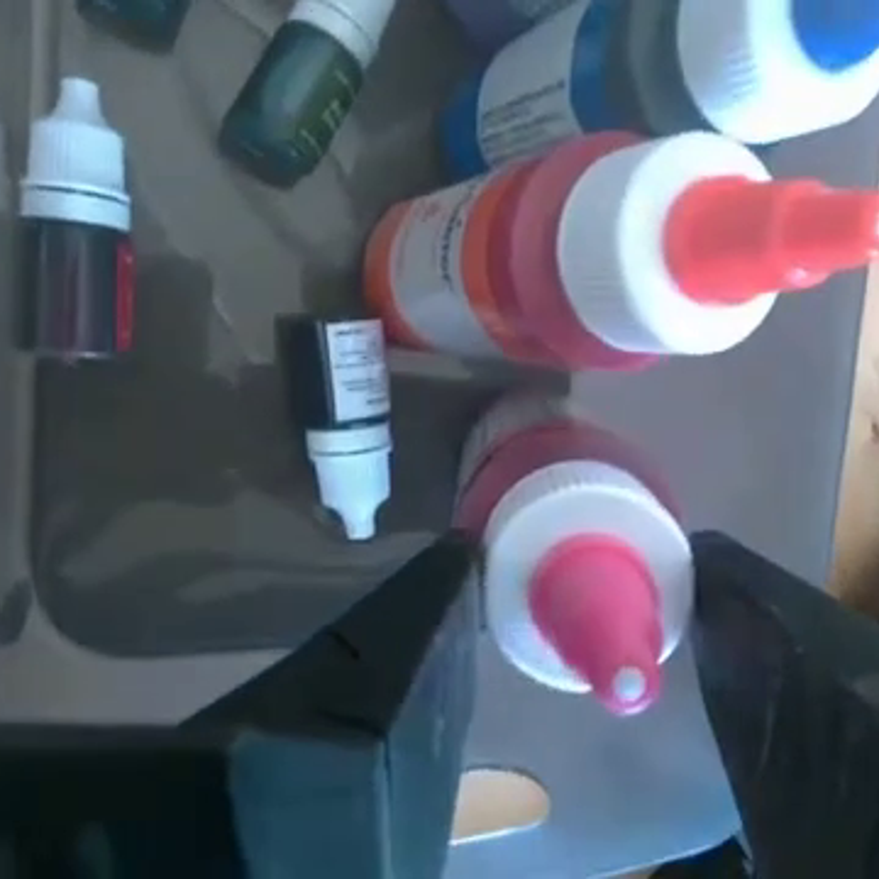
Prompt: Along the approach direction, how far is the dark dropper seen at (x=347, y=428) past the fingertips? Use a full sentence.
Response: In the pointing direction, the distance still to close between the jaws and the dark dropper seen at (x=347, y=428) is 56 millimeters.

Prompt: which direction should the robot hand go, and how much, to face the small red dropper seen at (x=76, y=233) straight on
Use a full sentence.
Response: Lining up the fingers on the small red dropper seen at (x=76, y=233) means moving them 85 millimeters to the left and 40 millimeters up.

Prompt: The orange-red bottle seen at (x=579, y=245) — how much sideways and how much up or down to line up? Use a full sentence.
Response: Along its own axes, the gripper should go toward the orange-red bottle seen at (x=579, y=245) by 2 millimeters to the left and 43 millimeters up.

Prompt: whats the distance gripper tips -> the pink-tipped bottle seen at (x=567, y=575)
Use a full sentence.
Response: Measured from the fingertips, the pink-tipped bottle seen at (x=567, y=575) is 17 millimeters away.

Prompt: Before grasping the dark dropper seen at (x=347, y=428), does the gripper need to go left?
Response: Yes

Prompt: How far must I push the gripper forward so the fingertips line up with the small red dropper seen at (x=76, y=233)? Use a full sentence.
Response: Moving straight along its axis, the tool tip reaches the level of the small red dropper seen at (x=76, y=233) after 45 millimeters.

